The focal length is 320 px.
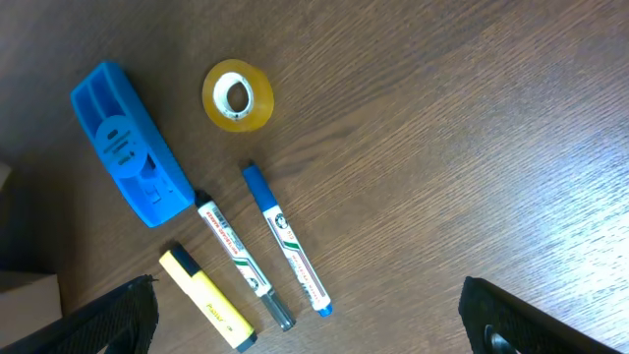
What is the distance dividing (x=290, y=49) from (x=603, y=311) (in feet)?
0.976

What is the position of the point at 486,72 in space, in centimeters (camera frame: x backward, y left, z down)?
(-22.1, -12.2, -7.2)

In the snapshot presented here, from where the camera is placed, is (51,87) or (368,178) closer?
(368,178)

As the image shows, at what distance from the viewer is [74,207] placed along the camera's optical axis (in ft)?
1.099

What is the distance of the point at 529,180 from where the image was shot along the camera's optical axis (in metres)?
0.223

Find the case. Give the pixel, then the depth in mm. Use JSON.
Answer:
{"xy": [133, 172], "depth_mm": 275}

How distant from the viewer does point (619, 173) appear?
0.686ft

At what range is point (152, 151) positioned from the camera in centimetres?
27.0

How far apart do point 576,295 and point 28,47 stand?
20.99 inches

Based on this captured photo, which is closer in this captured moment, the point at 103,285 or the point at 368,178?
the point at 368,178

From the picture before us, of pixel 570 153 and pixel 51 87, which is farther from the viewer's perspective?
pixel 51 87

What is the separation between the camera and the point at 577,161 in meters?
0.214

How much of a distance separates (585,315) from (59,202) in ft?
1.592

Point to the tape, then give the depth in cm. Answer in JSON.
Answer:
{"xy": [238, 96], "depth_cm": 26.7}

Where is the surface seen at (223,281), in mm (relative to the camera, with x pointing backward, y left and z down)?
(-299, 83, 99)

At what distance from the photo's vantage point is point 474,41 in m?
0.220

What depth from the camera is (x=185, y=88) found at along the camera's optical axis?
28.2 centimetres

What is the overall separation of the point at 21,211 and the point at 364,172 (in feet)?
1.266

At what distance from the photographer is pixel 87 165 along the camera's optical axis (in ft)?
1.057
